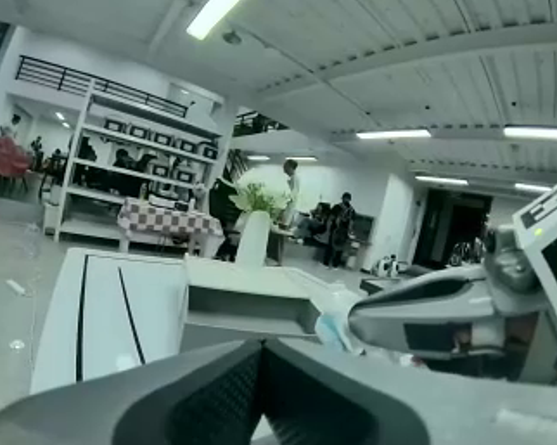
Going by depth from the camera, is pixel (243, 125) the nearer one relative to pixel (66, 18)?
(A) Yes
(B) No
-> B
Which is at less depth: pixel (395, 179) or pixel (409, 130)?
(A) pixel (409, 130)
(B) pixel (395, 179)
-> A
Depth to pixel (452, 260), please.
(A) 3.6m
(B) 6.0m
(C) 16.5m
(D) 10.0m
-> A
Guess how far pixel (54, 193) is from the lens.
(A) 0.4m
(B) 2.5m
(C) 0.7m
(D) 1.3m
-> B
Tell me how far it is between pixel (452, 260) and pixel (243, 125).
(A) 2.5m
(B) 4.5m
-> B
